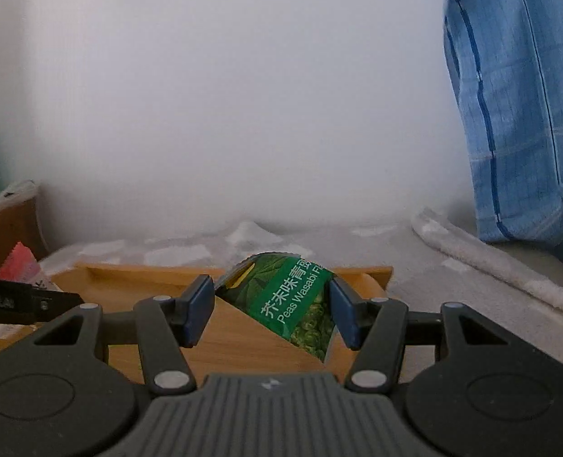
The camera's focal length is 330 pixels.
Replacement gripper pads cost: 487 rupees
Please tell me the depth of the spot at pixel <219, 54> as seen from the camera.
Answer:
about 461 millimeters
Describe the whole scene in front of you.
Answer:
Your black gripper is in the foreground, with a shiny green packet between its fingers. Behind it is a tan, wooden-looking tray or box on a greyish patterned surface, against a plain pale wall. Blue checked fabric hangs on the right, and some partly visible items are at the left edge.
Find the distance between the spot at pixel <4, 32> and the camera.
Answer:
about 477 millimeters
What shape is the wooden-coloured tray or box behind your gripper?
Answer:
It looks rectangular, with a flat base and low sides.
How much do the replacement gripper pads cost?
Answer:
The replacement gripper pads cost 487 rupees.
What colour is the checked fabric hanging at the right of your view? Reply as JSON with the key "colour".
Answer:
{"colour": "blue"}
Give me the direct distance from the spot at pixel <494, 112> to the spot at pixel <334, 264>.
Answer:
about 277 millimeters
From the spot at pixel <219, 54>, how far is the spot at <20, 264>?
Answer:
about 425 millimeters
